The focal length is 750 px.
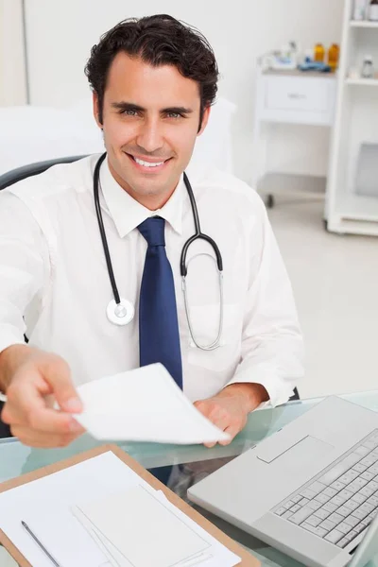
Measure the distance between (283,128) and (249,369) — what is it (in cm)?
341

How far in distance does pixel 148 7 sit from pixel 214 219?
345cm

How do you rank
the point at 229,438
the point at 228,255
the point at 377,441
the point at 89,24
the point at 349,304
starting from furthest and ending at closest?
the point at 89,24, the point at 349,304, the point at 228,255, the point at 377,441, the point at 229,438

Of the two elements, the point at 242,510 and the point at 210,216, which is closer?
the point at 242,510

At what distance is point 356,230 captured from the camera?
3939mm

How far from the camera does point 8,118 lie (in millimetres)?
1775

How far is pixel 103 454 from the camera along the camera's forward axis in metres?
1.02

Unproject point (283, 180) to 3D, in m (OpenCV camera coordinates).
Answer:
(0.54, -0.59, 4.30)

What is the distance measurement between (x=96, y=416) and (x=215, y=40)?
4.11 meters

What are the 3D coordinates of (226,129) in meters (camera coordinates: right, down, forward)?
(0.11, -0.46, 2.25)

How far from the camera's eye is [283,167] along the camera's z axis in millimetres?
4594

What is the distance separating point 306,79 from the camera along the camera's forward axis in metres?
3.86

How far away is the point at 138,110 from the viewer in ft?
4.05

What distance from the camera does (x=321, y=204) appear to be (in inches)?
181

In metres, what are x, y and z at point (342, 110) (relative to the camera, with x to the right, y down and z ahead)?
(0.80, -0.90, 3.88)

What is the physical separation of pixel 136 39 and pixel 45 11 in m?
3.71

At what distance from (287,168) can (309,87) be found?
0.78m

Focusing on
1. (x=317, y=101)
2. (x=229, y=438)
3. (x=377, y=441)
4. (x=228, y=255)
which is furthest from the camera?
(x=317, y=101)

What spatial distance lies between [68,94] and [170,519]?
425 cm

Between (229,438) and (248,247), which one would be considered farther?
(248,247)

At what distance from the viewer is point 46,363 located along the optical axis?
2.48 ft

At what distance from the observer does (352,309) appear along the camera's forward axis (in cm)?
312

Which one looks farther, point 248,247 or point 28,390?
point 248,247
